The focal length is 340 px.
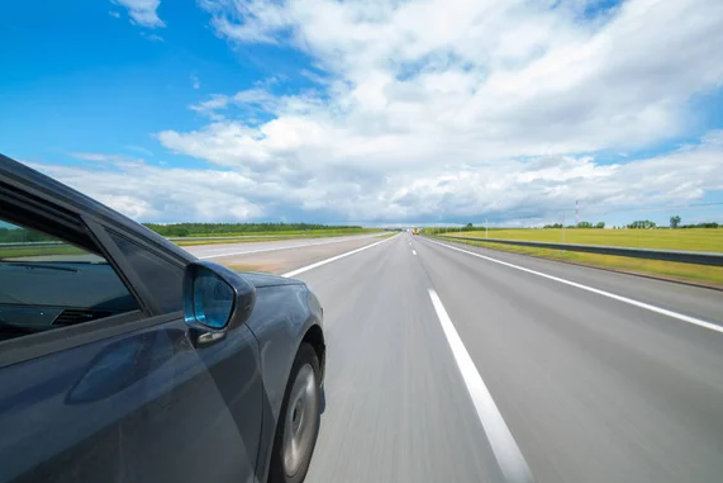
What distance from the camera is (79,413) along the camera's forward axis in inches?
35.0

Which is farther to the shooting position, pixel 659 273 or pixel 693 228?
pixel 693 228

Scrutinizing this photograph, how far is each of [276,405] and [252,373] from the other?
0.91 feet

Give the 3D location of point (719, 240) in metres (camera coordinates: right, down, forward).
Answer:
(25.82, -0.06, 24.10)

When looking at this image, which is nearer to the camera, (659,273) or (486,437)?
(486,437)

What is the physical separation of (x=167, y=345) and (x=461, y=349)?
369cm

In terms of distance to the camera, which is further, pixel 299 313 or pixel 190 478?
pixel 299 313

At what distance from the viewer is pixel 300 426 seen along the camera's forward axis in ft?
7.16

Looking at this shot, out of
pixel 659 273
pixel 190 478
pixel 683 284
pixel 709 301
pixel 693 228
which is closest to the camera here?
pixel 190 478

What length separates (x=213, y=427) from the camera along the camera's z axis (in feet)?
4.19

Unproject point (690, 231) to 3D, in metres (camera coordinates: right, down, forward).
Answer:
(35.06, -1.04, 35.68)

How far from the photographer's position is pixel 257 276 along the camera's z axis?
105 inches

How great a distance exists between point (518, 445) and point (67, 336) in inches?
103

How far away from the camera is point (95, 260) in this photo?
1.62m

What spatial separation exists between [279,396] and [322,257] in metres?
15.6

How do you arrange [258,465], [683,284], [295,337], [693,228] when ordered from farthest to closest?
1. [693,228]
2. [683,284]
3. [295,337]
4. [258,465]

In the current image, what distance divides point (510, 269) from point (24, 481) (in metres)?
14.1

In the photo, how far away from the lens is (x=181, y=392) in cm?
118

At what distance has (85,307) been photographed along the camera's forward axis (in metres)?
1.61

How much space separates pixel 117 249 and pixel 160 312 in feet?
0.98

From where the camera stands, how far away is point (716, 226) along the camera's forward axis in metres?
41.9

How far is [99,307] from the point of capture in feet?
5.25

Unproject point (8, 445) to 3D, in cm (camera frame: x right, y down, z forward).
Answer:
(-78, 45, 75)
